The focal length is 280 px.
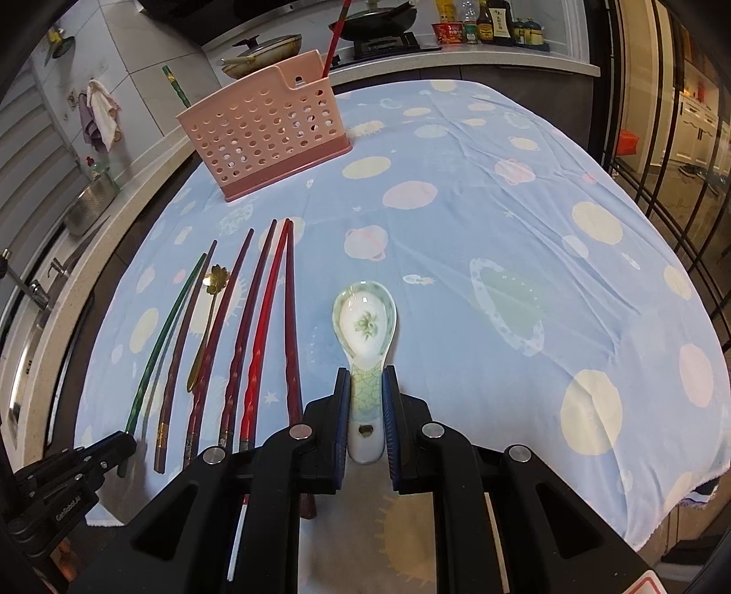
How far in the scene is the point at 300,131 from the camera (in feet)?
0.955

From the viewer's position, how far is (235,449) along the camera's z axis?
0.466 ft

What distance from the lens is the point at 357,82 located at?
23.53 inches

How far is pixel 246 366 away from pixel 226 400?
0.027 metres

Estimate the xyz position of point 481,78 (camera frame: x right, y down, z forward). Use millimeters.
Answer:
(331, -662, 570)

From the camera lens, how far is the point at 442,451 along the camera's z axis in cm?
6.4

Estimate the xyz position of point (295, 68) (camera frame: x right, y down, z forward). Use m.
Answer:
(-0.092, -0.306, 0.258)

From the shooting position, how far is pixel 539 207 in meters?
0.194

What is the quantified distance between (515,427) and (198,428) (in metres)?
0.194

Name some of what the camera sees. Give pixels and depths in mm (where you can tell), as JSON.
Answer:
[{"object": "holder", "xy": [265, 133], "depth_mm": 275}, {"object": "red stick", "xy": [336, 36]}, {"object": "ceramic spoon", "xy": [365, 329], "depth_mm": 149}]

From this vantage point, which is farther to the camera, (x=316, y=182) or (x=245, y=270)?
(x=316, y=182)

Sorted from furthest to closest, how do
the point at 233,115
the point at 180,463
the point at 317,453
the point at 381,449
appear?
the point at 233,115 → the point at 180,463 → the point at 381,449 → the point at 317,453

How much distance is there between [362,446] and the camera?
113 mm

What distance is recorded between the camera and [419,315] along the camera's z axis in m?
0.167

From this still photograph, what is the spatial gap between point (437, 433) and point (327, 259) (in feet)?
0.548

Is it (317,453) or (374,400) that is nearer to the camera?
(317,453)

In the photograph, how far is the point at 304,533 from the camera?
108mm

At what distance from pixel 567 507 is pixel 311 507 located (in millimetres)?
119
